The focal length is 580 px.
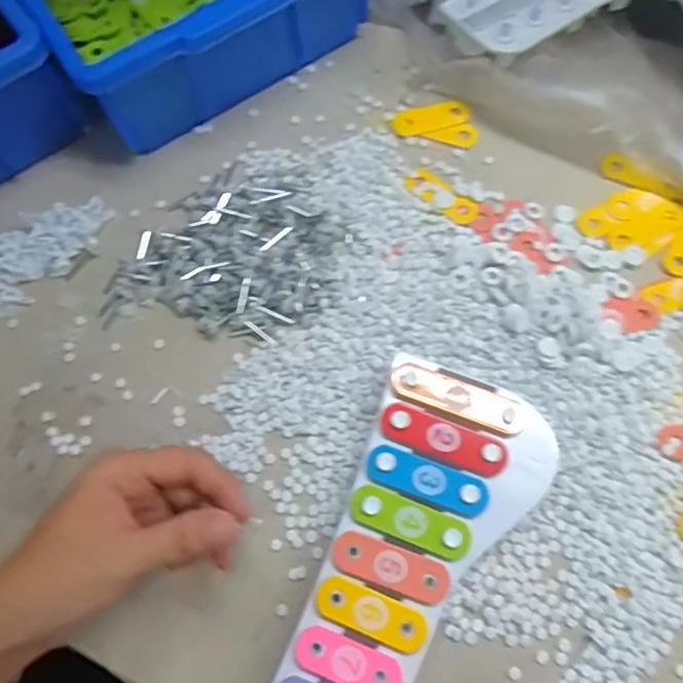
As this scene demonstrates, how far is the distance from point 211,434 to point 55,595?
0.472 feet

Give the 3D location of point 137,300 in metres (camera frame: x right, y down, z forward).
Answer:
(-0.153, -0.031, 0.439)

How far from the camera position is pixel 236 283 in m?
0.42

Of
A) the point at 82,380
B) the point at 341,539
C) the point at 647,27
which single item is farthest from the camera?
the point at 647,27

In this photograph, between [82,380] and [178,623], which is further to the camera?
[82,380]

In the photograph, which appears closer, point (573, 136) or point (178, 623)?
point (178, 623)

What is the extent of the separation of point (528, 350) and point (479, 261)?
7.5cm

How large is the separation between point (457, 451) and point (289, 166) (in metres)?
0.26

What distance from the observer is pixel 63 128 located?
0.48 m

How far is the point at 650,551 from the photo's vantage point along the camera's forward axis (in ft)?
1.18

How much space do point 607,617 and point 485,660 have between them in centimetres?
7.9

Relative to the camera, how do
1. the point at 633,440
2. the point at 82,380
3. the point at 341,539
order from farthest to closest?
the point at 82,380, the point at 633,440, the point at 341,539

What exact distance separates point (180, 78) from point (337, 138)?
0.417ft

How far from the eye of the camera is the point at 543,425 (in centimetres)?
35.6

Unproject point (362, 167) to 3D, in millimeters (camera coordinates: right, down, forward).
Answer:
(16, -138, 462)

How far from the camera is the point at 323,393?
405 millimetres

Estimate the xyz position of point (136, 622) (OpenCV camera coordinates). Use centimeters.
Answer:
(-12.6, 17.3, 35.4)

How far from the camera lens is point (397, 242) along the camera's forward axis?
17.28 inches

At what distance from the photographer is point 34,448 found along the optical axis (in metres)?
0.40

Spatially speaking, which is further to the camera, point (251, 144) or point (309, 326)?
point (251, 144)

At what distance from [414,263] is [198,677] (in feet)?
1.01

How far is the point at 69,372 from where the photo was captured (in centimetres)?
42.0

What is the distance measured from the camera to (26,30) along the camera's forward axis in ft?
1.30
